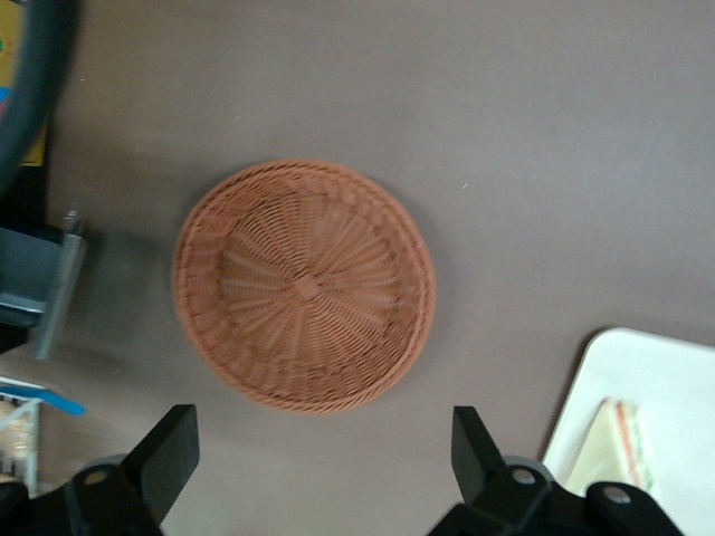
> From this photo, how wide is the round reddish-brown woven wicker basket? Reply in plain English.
0.291 meters
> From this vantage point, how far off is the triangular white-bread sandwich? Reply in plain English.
I'd say 0.543 meters.
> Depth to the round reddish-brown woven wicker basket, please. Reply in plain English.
It's 0.509 meters away.
